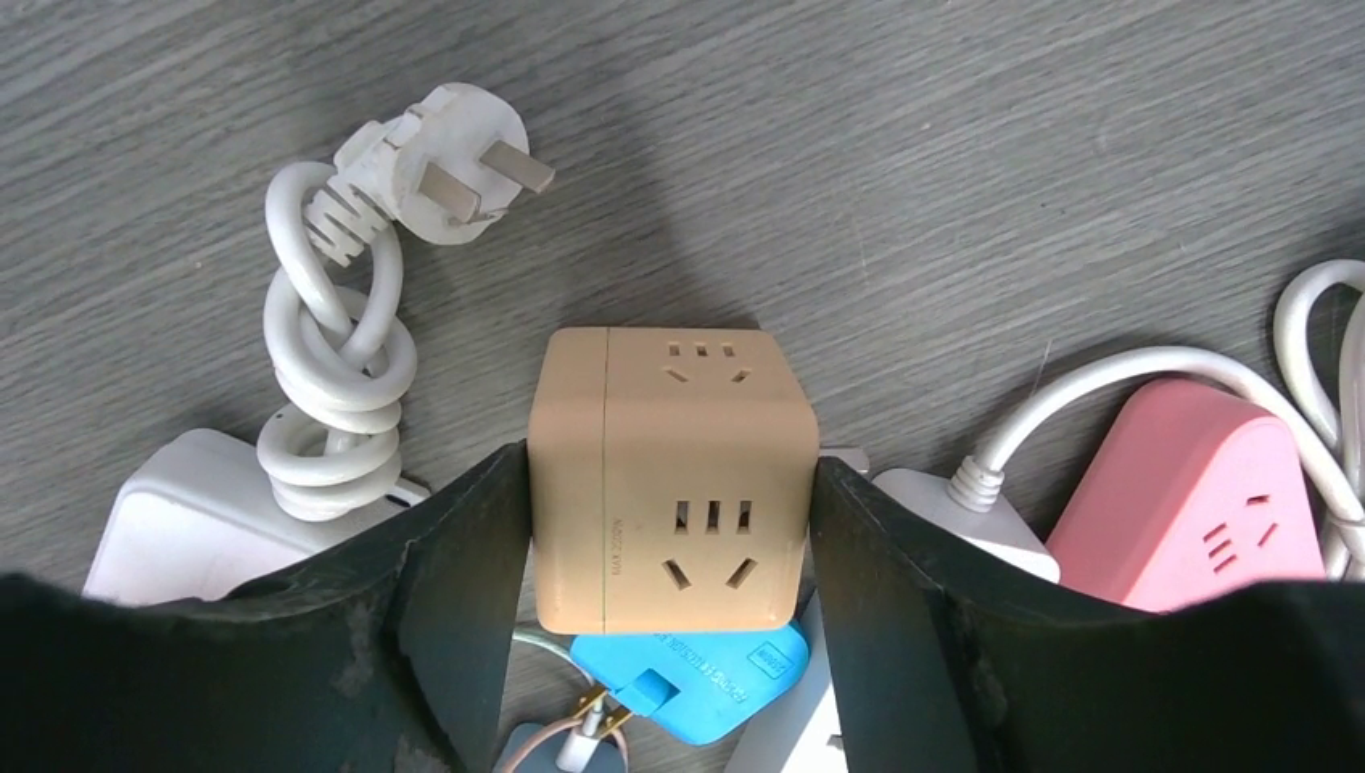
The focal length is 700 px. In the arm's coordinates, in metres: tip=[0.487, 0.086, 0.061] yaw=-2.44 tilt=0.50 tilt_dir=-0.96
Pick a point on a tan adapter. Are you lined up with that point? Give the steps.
Tan adapter: at (675, 434)
Going straight down, the gripper lands at: (672, 467)
Offset right in the image ≈ 0.000 m
Offset up in the image ≈ 0.013 m
Image right, in the arm's axes = (cos(yaw), sin(yaw)) = (cos(-2.44), sin(-2.44)) = (-0.764, -0.645)
Image up, in the arm's axes = (-sin(yaw), cos(yaw)) = (0.645, -0.764)
Move = offset right · image right + offset up · image up = 0.000 · (-0.764, -0.645) + 0.013 · (0.645, -0.764) = (0.008, -0.010) m
Goal = tip + move = (0.487, 0.086) + (0.008, -0.010) = (0.495, 0.076) m
Distance to move = √(0.008² + (-0.010)²) = 0.013 m
Lined up (within 0.02 m)? 0.013 < 0.02, so yes
